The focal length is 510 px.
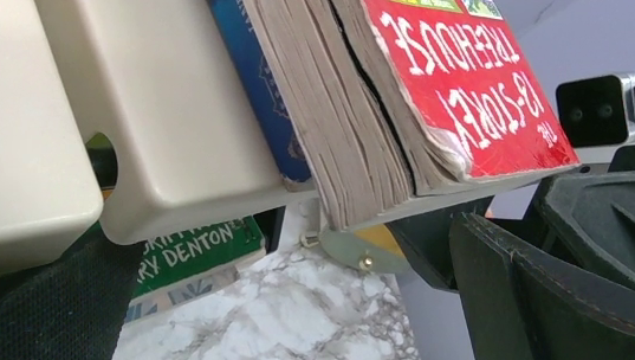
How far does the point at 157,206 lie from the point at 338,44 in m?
0.050

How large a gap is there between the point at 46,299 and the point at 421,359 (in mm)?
893

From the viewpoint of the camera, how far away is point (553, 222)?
6.83 inches

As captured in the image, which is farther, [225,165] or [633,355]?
[225,165]

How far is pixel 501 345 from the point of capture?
11.4cm

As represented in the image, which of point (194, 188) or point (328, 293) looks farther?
point (328, 293)

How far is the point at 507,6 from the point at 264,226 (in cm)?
56.2

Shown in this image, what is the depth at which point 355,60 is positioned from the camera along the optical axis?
0.350ft

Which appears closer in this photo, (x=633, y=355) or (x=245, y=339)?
(x=633, y=355)

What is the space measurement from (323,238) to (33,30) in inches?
26.23

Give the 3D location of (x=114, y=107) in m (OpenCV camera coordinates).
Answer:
(-0.040, -0.014, 0.100)

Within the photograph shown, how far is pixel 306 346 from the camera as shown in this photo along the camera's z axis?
2.326ft

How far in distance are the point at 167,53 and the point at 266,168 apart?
34 millimetres

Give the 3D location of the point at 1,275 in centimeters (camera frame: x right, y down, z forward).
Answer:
(-5.8, 1.7, 9.4)

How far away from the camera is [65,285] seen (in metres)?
0.104

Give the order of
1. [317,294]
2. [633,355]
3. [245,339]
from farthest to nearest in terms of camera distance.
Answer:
[317,294] > [245,339] > [633,355]

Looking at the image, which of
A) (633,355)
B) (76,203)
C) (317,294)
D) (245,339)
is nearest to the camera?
(633,355)

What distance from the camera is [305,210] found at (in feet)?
2.699

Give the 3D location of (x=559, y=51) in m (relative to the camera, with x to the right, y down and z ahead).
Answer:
(0.385, -0.204, 0.800)

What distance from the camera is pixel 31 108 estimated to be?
0.092 m

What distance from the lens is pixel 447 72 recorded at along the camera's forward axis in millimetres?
124

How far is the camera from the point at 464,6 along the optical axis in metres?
0.160

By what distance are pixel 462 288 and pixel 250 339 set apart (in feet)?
1.800
